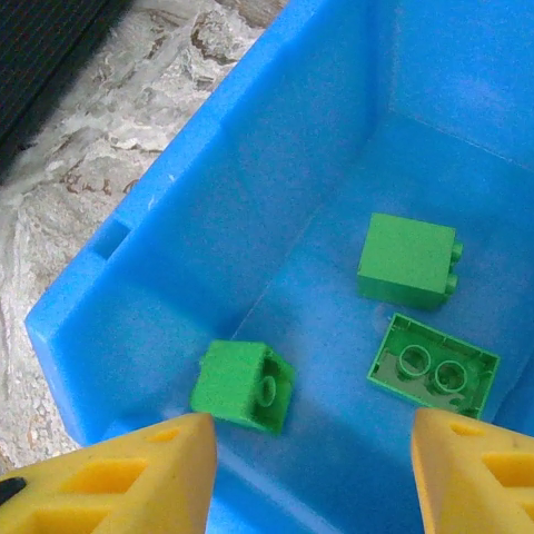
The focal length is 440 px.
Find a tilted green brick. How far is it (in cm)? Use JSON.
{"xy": [243, 384], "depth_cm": 17.8}
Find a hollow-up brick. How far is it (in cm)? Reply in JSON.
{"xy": [435, 367], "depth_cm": 19.3}
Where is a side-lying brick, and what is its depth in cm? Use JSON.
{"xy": [405, 261], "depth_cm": 19.1}
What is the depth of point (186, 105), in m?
0.28
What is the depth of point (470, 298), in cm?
21.3
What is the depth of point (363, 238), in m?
0.23
